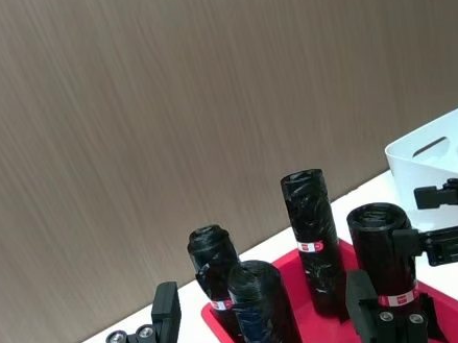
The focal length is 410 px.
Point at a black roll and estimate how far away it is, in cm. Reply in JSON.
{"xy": [261, 307], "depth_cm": 28.6}
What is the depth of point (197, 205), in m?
0.59
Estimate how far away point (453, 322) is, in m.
0.34
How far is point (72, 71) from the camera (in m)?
0.48
